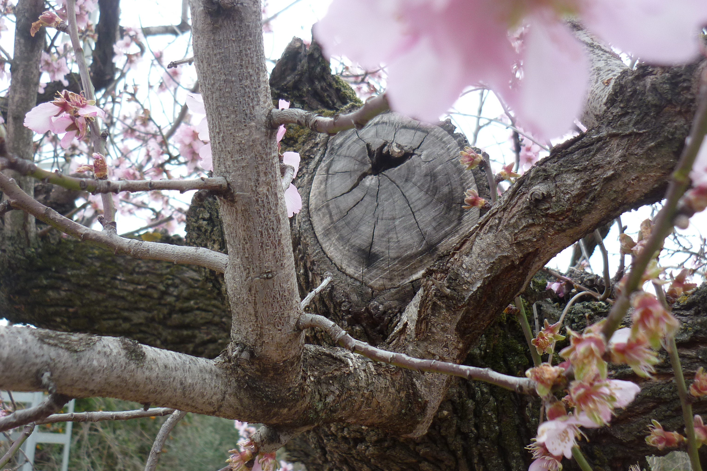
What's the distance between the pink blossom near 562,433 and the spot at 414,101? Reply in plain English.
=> Measured point to point, the pink blossom near 562,433 and the spot at 414,101 are 18.4 cm apart.
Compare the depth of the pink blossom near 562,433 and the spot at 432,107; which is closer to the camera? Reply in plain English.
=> Of the two, the pink blossom near 562,433 and the spot at 432,107, the one nearest the camera is the spot at 432,107.
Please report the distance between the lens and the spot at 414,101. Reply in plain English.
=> The spot at 414,101 is at a depth of 13.1 cm.
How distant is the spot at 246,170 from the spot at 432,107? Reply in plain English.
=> As the crow flies, the spot at 432,107 to the spot at 246,170 is 20.2 cm.
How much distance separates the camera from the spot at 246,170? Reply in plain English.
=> From where the picture was taken, the spot at 246,170 is about 31.6 cm away.
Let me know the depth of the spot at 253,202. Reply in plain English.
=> The depth of the spot at 253,202 is 31.6 cm.
